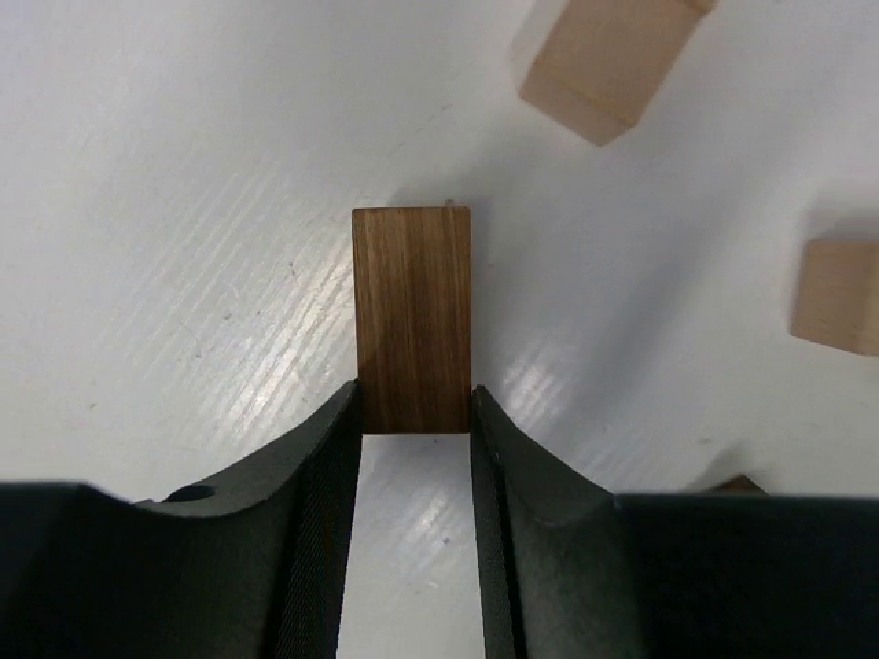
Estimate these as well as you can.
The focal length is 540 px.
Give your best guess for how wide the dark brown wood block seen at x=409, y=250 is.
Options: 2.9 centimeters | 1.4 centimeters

2.9 centimeters

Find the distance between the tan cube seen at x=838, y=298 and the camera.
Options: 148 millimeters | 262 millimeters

148 millimeters

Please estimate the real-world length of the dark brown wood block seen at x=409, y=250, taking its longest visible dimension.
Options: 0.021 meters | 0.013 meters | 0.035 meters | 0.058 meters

0.058 meters

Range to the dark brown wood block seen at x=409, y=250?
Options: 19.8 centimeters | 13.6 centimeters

13.6 centimeters

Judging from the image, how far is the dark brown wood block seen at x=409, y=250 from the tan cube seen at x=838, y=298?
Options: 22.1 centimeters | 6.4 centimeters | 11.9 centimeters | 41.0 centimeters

11.9 centimeters

